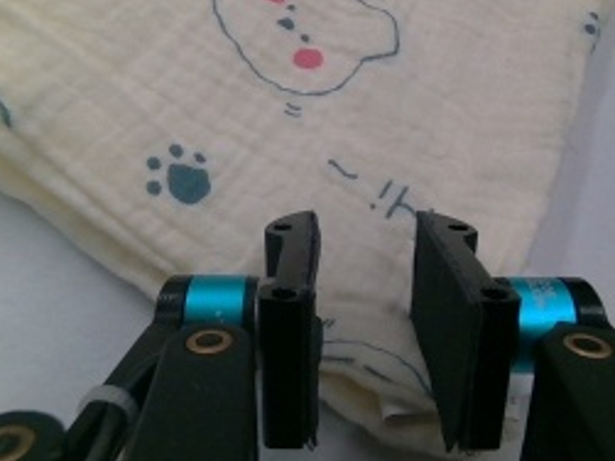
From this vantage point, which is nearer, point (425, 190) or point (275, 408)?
point (275, 408)

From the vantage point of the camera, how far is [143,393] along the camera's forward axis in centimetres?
6.6

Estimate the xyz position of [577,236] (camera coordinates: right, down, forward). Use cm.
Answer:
(6.8, 0.2, 13.3)

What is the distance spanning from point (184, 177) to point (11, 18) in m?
0.054

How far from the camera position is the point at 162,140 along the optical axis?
12.1cm

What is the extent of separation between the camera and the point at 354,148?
0.437 feet

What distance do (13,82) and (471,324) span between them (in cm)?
10.3

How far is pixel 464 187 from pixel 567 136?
1.54 inches

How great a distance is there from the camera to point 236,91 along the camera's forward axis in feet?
0.438

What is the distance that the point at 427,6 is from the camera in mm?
161

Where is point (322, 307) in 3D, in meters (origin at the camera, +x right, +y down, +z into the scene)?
(0.003, 0.014, 0.096)

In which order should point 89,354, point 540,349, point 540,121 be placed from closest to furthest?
point 540,349 < point 89,354 < point 540,121

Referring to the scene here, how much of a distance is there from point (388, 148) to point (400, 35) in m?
0.040

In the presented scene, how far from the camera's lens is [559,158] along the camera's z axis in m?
0.144

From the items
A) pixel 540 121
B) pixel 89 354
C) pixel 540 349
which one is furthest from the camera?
pixel 540 121

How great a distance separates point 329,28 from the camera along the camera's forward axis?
0.150m

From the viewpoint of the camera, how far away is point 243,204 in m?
0.118

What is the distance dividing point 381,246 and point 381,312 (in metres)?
0.015

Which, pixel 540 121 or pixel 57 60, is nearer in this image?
pixel 57 60

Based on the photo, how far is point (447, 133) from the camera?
141 mm

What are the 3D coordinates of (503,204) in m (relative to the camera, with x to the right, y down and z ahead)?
(0.049, -0.006, 0.133)

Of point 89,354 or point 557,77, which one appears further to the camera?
point 557,77

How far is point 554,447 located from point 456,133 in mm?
94
